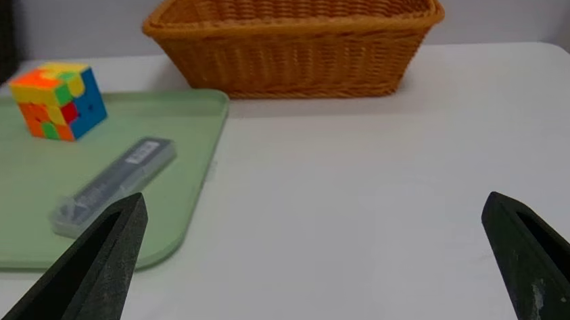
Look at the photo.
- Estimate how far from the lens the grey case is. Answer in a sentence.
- From the lens, the grey case is about 338mm away.
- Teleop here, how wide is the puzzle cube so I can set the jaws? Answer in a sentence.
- The breadth of the puzzle cube is about 76mm.
